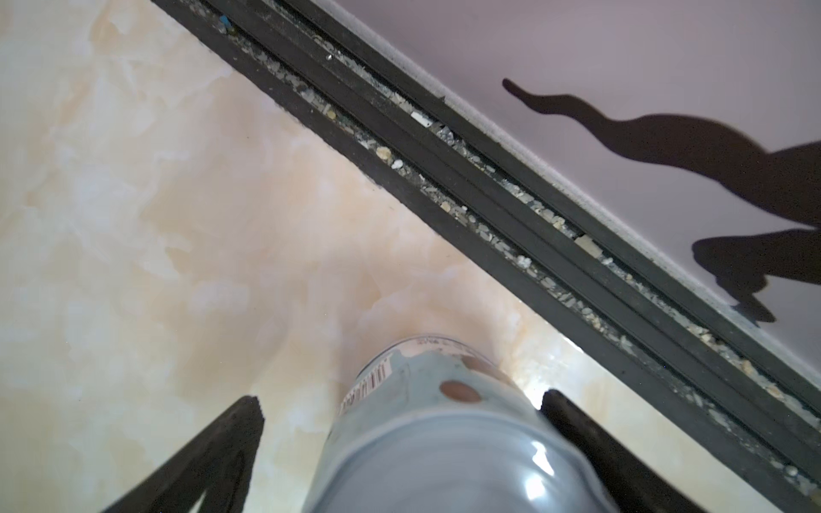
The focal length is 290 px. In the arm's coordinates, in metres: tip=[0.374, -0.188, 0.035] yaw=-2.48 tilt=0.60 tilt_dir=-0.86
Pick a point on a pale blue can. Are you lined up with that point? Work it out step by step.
Pale blue can: at (426, 443)
Where the gripper would land if lowered straight down: (395, 407)
Error right in the image ≈ 0.008 m
Error up in the image ≈ 0.008 m (as if seen from straight overhead; perspective puts the point's pixel below the landing spot)
Image right, in the arm's axes = (cos(yaw), sin(yaw)) = (cos(-2.48), sin(-2.48)) = (-0.789, -0.614)
Image up, in the arm's axes = (-sin(yaw), cos(yaw)) = (0.614, -0.789)
Move = error right · image right + error up · image up = 0.008 · (-0.789, -0.614) + 0.008 · (0.614, -0.789) = (-0.001, -0.011) m
Goal = tip + move = (0.374, -0.188) + (-0.001, -0.011) = (0.373, -0.199) m
Distance to move = √((-0.001)² + (-0.011)²) = 0.011 m
Lined up (within 0.02 m)? 0.011 < 0.02, so yes
